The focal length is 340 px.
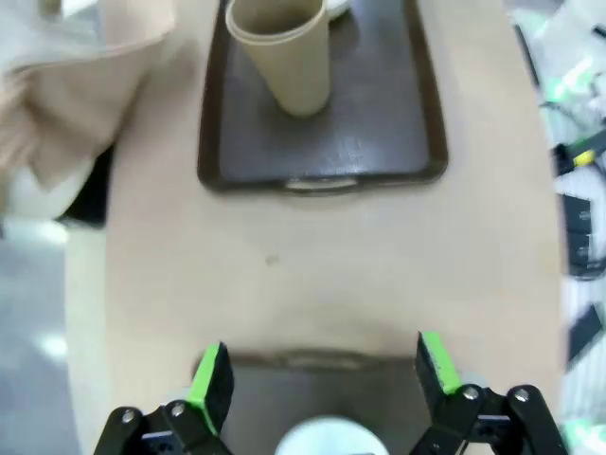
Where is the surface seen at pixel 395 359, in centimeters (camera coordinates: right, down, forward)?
(10.1, 13.8, 34.8)

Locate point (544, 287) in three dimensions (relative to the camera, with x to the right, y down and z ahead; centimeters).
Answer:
(28.5, 6.5, 33.2)

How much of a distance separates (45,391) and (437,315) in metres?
2.03

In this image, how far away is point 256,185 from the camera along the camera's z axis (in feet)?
1.29

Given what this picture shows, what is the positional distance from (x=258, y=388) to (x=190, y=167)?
10.97 inches

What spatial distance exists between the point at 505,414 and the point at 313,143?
1.158 feet

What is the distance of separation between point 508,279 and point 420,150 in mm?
180

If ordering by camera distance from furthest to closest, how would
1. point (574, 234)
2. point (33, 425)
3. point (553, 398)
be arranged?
point (33, 425) > point (574, 234) > point (553, 398)

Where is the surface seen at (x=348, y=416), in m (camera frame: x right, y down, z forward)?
(0.051, 0.203, 0.341)

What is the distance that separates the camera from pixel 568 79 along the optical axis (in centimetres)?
47.5

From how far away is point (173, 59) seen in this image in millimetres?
446

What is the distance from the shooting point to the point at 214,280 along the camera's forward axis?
15.36 inches

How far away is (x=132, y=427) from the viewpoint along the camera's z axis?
7.9 centimetres

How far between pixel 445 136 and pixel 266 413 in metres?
0.37

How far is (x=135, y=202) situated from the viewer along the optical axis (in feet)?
1.38

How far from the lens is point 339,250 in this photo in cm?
37.5

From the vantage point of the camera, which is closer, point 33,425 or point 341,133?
point 341,133

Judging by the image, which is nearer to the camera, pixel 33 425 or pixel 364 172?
pixel 364 172

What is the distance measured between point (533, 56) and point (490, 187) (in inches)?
16.12

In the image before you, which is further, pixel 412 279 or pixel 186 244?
pixel 186 244

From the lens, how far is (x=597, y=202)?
46.0cm

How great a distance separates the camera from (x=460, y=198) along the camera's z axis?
36.4 cm

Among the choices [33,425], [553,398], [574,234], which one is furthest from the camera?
[33,425]
